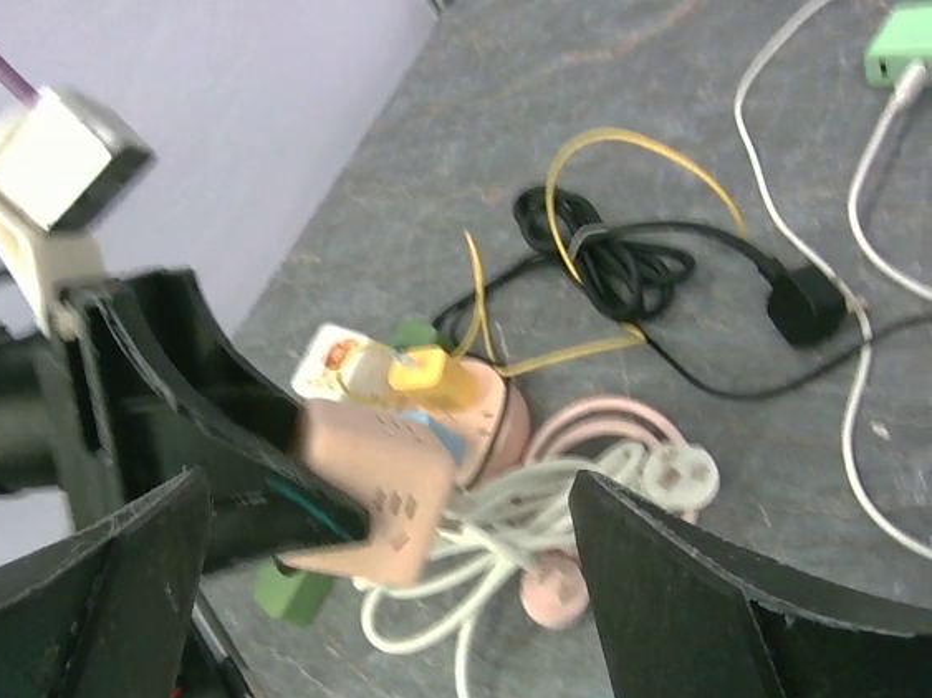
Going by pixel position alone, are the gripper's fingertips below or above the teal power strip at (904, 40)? below
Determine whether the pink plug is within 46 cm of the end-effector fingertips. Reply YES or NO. YES
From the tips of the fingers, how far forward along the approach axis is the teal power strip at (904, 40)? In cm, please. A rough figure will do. 30
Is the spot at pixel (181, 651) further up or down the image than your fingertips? down
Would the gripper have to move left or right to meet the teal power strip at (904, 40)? right
